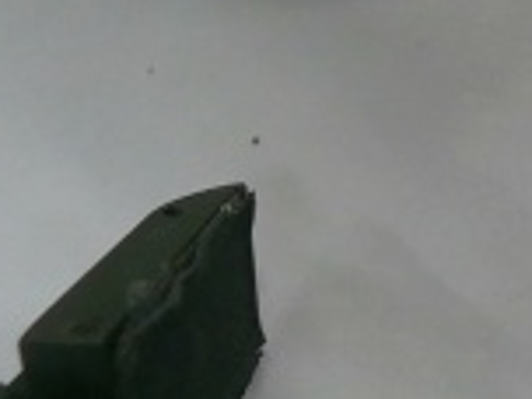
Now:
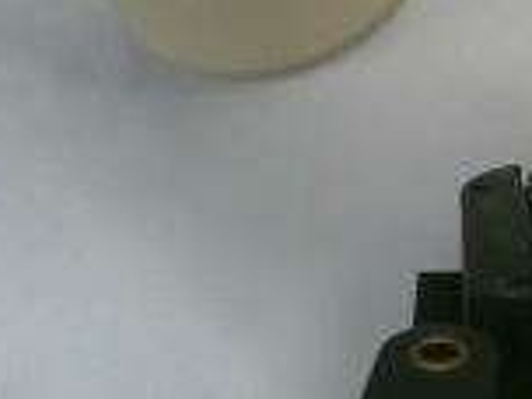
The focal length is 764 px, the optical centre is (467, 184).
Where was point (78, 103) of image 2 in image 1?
out of view
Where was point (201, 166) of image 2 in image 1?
out of view
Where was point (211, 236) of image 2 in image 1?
out of view
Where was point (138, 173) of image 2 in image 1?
out of view
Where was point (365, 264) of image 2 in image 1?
out of view
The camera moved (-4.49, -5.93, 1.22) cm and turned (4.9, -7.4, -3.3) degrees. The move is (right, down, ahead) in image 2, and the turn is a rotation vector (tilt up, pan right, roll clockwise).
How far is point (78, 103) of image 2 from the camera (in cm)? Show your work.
Match in image 1: out of view, so can't triangulate
Depth by eye ≈ 17.7 cm
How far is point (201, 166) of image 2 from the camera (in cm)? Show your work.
Match in image 1: out of view, so can't triangulate
Depth by eye ≈ 16.3 cm
